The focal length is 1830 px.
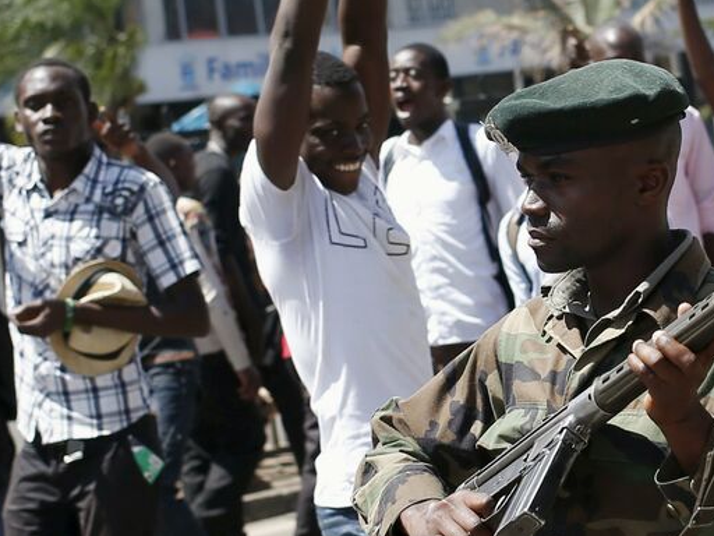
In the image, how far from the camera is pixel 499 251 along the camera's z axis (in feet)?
21.1

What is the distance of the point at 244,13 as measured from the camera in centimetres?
3816

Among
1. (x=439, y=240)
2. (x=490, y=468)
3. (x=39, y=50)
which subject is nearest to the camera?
(x=490, y=468)

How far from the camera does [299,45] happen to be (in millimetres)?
3972

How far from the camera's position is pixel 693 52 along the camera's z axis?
7020 mm

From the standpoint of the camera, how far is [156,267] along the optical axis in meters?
5.29

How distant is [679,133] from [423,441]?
2.12 ft

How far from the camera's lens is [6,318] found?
6.28 metres

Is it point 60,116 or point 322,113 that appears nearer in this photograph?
point 322,113

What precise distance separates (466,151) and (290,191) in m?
2.50

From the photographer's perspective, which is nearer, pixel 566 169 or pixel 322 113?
pixel 566 169

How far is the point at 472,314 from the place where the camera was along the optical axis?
6479 millimetres

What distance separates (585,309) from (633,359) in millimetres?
480

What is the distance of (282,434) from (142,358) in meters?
4.72

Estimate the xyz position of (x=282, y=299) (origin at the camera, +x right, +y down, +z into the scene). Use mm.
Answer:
(-174, 73, 4274)

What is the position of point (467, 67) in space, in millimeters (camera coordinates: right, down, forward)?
(2338, -4220, 38454)

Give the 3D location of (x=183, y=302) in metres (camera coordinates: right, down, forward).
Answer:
(-0.50, 0.10, 5.29)

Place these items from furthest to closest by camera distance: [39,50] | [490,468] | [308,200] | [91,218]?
[39,50]
[91,218]
[308,200]
[490,468]

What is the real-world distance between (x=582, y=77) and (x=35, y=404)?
2.83 m

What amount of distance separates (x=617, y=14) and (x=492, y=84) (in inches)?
214

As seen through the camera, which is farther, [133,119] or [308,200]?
[133,119]

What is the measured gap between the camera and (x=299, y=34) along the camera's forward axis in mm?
3980

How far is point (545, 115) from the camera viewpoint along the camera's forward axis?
2710 millimetres
